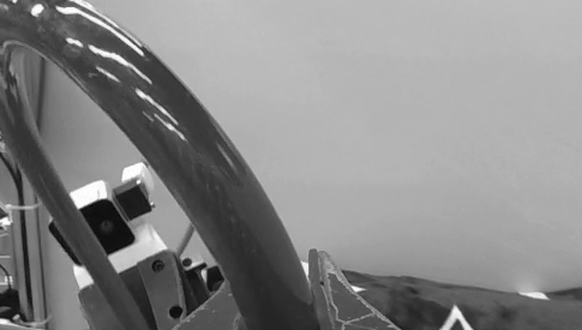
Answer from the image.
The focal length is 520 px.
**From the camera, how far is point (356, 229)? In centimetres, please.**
73.7 cm or so.

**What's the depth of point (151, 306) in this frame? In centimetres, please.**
Looks like 28.9 cm.

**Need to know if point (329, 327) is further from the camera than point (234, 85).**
No.

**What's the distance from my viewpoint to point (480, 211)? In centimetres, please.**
Maybe 72.3 cm.

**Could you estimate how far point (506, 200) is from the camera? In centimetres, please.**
Depth: 71.9 cm.

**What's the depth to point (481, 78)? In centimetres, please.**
69.1 cm.

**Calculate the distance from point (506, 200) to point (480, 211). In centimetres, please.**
Roughly 3.9 cm in a straight line.

